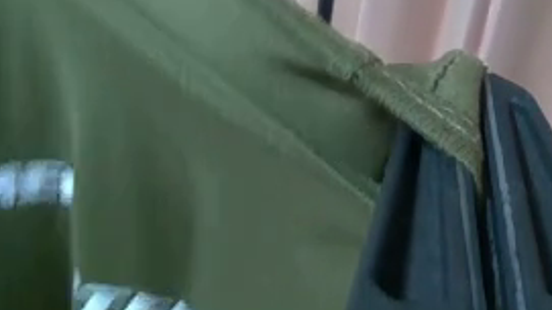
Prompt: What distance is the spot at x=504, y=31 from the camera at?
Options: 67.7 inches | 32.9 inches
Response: 32.9 inches

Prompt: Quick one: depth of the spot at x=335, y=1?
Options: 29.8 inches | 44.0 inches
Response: 44.0 inches

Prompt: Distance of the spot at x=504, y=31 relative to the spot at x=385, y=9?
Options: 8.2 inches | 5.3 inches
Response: 8.2 inches

